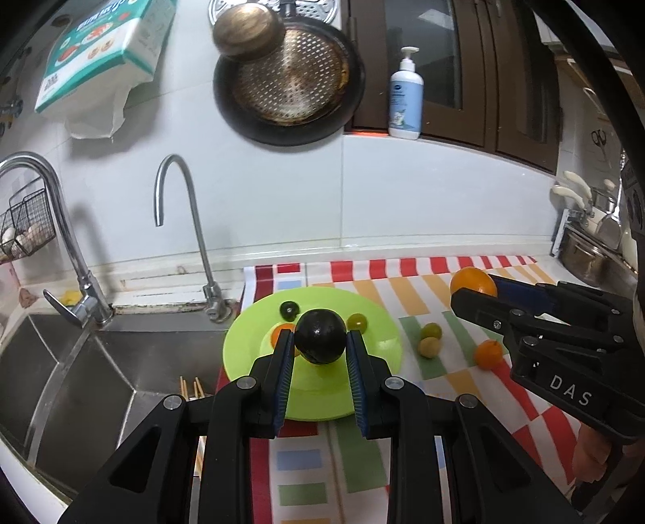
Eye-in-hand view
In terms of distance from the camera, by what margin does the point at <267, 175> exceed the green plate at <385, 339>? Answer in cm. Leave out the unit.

7.6

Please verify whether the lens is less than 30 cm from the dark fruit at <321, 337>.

yes

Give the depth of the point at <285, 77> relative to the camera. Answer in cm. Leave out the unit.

25.6

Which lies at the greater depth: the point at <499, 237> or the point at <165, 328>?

point at <499, 237>

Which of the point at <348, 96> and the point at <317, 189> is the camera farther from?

point at <317, 189>

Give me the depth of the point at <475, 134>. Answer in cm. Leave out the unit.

42.3

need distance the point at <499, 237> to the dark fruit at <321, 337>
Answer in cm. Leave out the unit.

59.6

